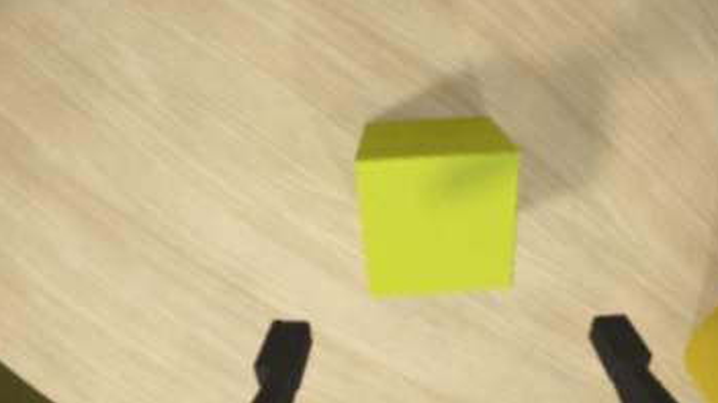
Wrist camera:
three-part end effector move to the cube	left 2 mm; up 16 mm; forward 40 mm
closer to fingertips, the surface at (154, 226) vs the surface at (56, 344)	the surface at (154, 226)
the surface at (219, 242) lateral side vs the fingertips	left
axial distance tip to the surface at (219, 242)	87 mm
